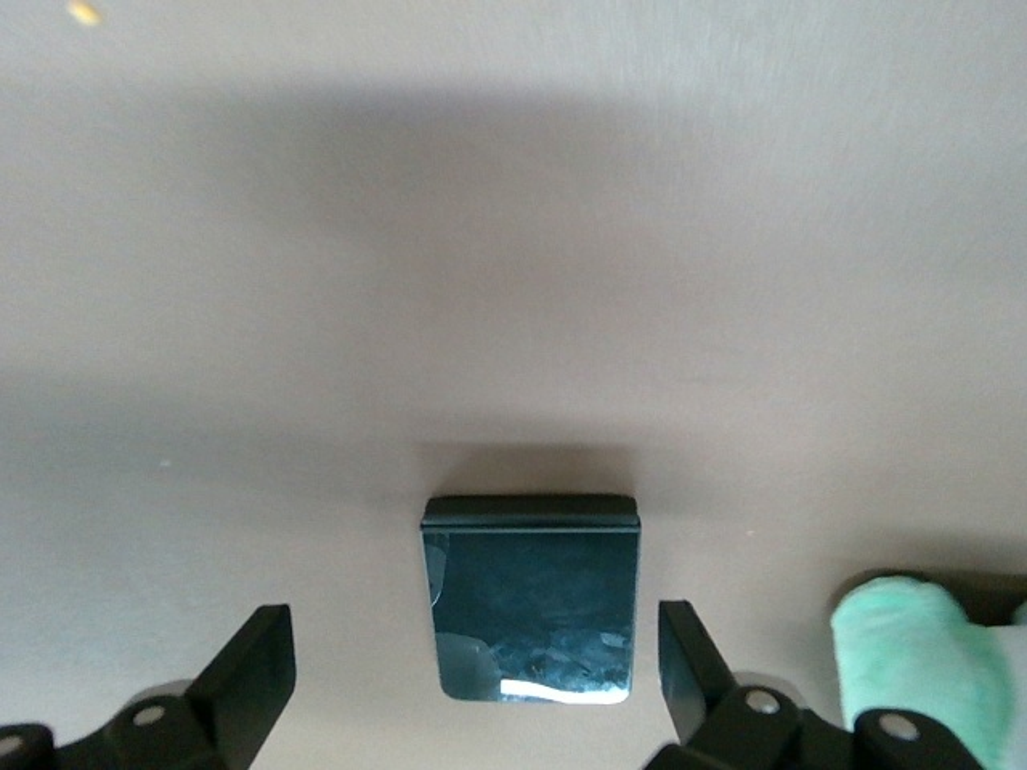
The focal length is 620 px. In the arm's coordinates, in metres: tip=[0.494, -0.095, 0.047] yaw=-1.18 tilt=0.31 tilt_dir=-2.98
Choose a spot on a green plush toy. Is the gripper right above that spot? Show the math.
Green plush toy: pixel (910, 653)
Spot straight below the gripper: (491, 522)
Gap right in the picture ≈ 0.130 m
Gap up in the picture ≈ -0.031 m
Picture right, in the arm's axes = (cos(yaw), sin(yaw)) = (cos(-1.18), sin(-1.18)) = (0.381, -0.925)
Picture up, in the arm's axes = (-sin(yaw), cos(yaw)) = (0.925, 0.381)
Move = gap right × picture right + gap up × picture up = 0.130 × (0.381, -0.925) + (-0.031) × (0.925, 0.381) = (0.021, -0.132) m
Target = tip + move = (0.494, -0.095) + (0.021, -0.132) = (0.515, -0.227) m
Distance to move = √(0.021² + (-0.132)²) = 0.134 m
Lined up (within 0.02 m)? 0.134 ≥ 0.02, so no
